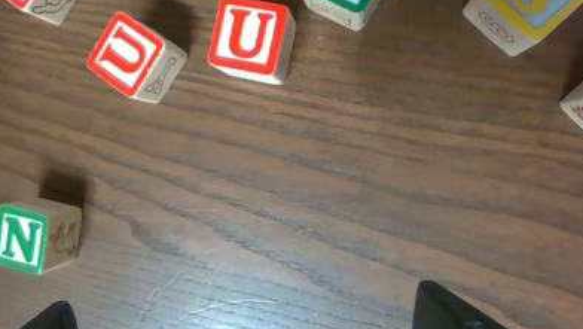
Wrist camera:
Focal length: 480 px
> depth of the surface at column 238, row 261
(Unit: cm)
I'd say 23.7 cm.
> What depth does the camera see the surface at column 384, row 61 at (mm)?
It's roughly 225 mm from the lens.
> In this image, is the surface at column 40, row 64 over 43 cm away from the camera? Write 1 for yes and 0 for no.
0
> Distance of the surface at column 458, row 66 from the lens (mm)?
221 mm, roughly.
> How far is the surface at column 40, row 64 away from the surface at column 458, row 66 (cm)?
They're about 21.1 cm apart.
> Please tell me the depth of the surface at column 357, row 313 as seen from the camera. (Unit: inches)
Looks like 9.0 in.
